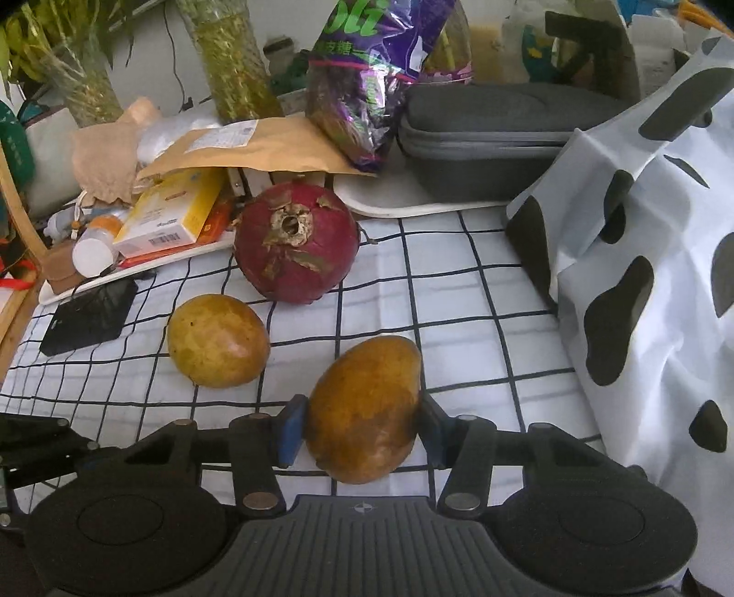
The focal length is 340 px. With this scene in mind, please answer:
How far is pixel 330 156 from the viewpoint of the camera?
0.261 meters

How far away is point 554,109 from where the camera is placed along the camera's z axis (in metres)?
0.177

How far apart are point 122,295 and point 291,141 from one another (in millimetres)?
211

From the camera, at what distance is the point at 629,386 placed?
0.378ft

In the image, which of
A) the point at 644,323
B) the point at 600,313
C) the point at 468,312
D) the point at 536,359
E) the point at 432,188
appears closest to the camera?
the point at 644,323

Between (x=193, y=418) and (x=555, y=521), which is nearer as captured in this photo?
(x=555, y=521)

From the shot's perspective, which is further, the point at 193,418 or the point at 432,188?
the point at 432,188

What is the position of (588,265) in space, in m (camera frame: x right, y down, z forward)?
(0.118, -0.029, 0.149)

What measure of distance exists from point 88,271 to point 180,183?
141 mm

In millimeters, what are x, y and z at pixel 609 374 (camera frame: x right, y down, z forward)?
(113, 25, 125)

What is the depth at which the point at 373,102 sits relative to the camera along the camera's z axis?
0.239 metres

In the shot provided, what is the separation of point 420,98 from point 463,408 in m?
0.227

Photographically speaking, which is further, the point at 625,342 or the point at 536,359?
the point at 536,359

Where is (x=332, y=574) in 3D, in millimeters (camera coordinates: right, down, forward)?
(-4, 37, 40)

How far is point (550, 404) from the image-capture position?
5.90 inches

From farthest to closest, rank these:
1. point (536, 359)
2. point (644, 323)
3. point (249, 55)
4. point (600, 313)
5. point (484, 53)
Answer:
point (484, 53)
point (249, 55)
point (536, 359)
point (600, 313)
point (644, 323)

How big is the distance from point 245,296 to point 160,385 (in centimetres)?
8.9

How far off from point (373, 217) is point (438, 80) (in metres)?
0.190

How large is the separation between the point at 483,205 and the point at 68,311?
41.8cm

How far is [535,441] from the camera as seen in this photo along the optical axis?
7.7 cm

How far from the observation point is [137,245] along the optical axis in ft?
0.950

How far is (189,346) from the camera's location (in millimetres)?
163

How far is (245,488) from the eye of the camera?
6.0 centimetres
